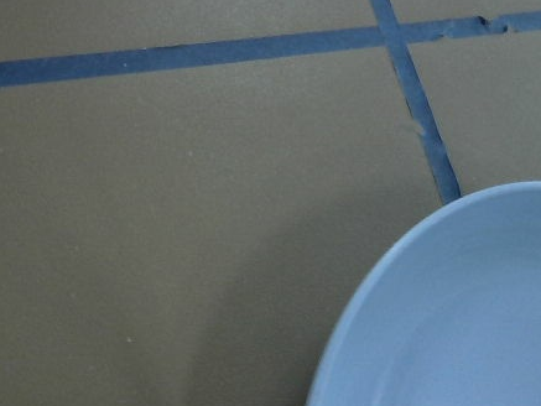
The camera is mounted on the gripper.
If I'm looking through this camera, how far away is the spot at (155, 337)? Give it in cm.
18.2 centimetres
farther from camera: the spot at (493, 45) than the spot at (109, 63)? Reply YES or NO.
YES
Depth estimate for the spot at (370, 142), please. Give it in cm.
22.7 centimetres
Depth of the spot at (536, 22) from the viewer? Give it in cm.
27.2 centimetres
